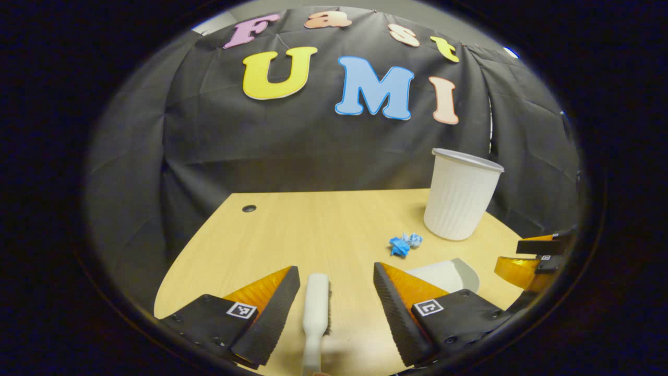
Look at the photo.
delta depth the spot at pixel (369, 156) vs the wooden desk at (312, 224)? No need to be exact.
180mm
What distance is there between the spot at pixel (318, 311) and the wooden desk at (312, 224)? No need to be exact.
311mm
Which one is more in the foreground, the small white broom at (315, 313) or the dustpan at (449, 274)?
the small white broom
What's the camera depth reading for the spot at pixel (316, 212)? No need to be exact.
550mm
What distance separates the spot at pixel (395, 78) from the camera? No need to be exact.
510mm
